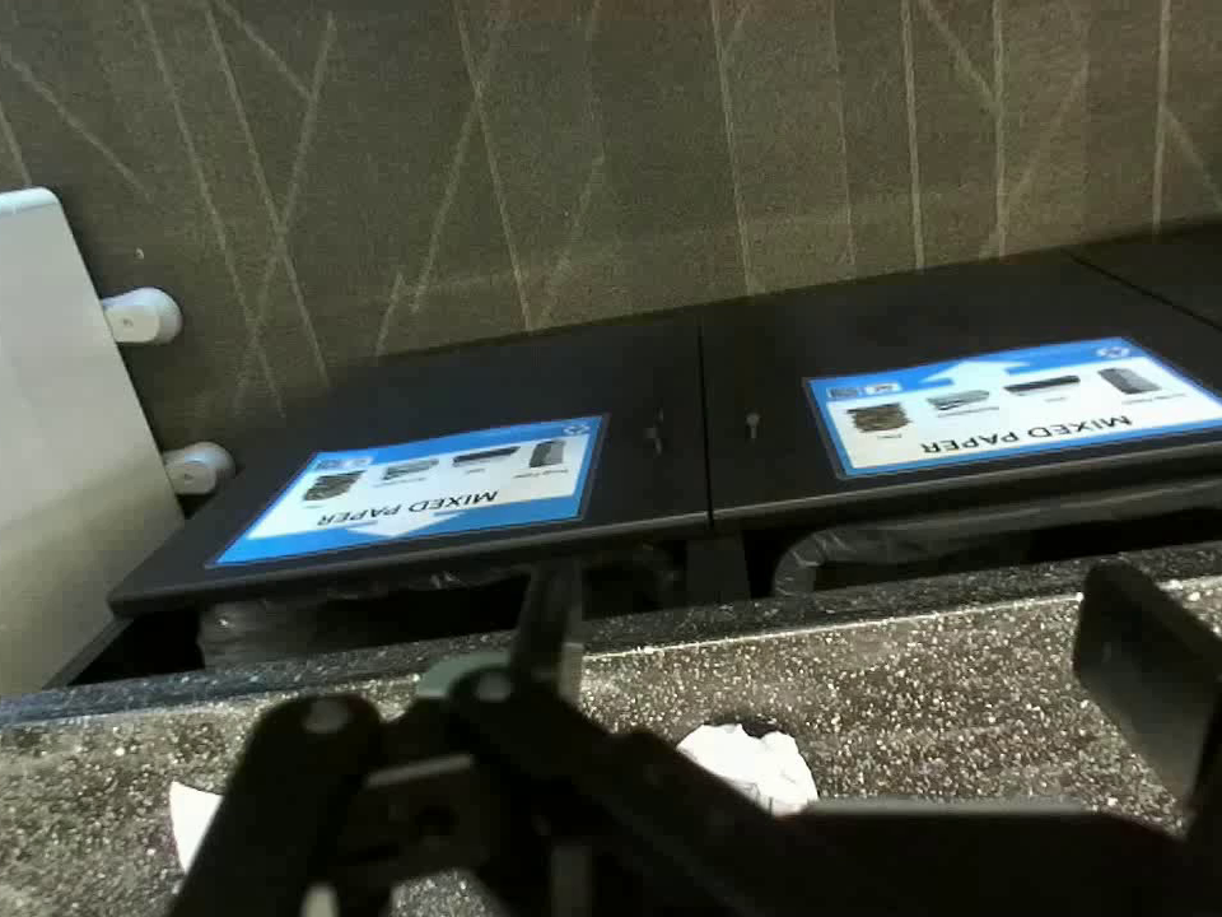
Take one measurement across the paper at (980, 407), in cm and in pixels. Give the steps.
True span ≈ 27.7 cm
Edges: (825, 429), (1188, 379)
Apparent span = √((1188 - 825)² + (429 - 379)²) = 366 px
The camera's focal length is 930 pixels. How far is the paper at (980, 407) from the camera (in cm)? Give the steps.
Depth = focal length · true span / apparent span = 930 · 27.7 / 366 = 70.4 cm
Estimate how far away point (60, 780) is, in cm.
52.9
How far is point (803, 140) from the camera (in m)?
1.162
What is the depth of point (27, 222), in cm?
114.7
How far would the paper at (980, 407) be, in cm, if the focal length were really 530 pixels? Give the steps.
Depth = focal length · true span / apparent span = 530 · 27.7 / 366 = 40.1 cm
